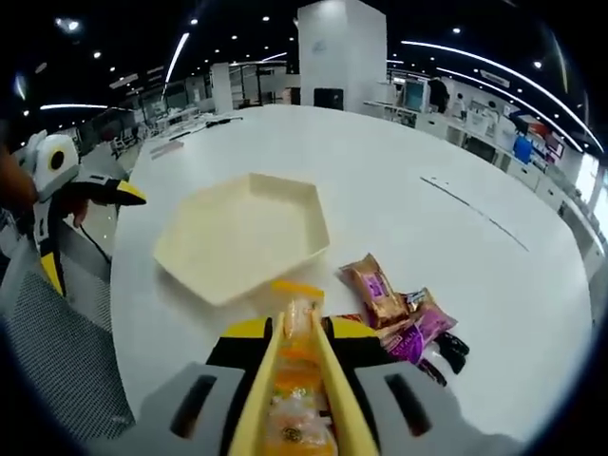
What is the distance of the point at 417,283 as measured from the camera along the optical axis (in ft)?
0.60

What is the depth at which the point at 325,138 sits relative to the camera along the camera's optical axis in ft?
1.86

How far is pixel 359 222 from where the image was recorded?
25.9 centimetres

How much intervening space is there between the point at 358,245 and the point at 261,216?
131 mm

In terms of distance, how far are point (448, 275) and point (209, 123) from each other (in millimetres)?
1177

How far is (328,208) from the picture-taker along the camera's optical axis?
285mm

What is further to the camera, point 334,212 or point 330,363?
point 334,212

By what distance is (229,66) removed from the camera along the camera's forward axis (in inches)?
170.70

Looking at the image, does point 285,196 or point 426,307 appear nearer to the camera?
point 426,307

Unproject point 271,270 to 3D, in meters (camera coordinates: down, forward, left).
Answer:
(0.040, 0.198, 0.030)

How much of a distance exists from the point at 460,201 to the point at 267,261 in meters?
0.37

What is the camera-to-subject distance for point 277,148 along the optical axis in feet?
1.63

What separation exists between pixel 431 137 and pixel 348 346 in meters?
0.98

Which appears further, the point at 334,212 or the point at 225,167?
the point at 225,167

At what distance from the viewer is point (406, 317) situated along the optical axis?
0.14 m

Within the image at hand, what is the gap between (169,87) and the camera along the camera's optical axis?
3.92 metres

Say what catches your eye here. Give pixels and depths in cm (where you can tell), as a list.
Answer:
- brown packet (374, 290): 16.1 cm
- clear wrapper (296, 366)

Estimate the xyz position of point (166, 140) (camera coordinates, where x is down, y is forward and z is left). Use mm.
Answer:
(-496, 837, 735)
